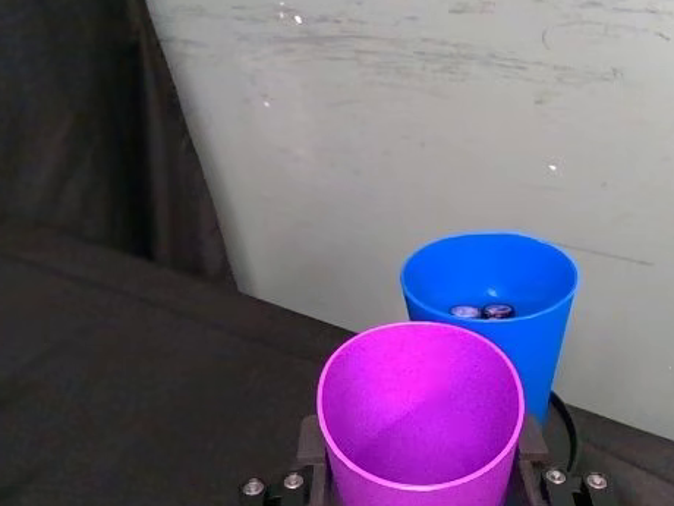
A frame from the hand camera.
What's the range from the camera to the spot at column 128, row 408?
43.0 cm

Please report the distance between the lens and the spot at column 284, row 220.
89.3 cm

Which of the spot at column 239, row 101 and the spot at column 434, row 189 is at the front, depth-wise?
the spot at column 434, row 189

From where the camera sits, does the spot at column 115, row 354 lie nearer than the spot at column 138, row 72?
yes

Where along the depth axis is the spot at column 185, row 181, counting from the camera?
88.2 cm

how far apart the spot at column 434, row 189 and the spot at column 185, row 181
39.9 cm

I want to know how far the spot at column 138, row 72 is from the spot at column 128, row 408.
56.3 cm

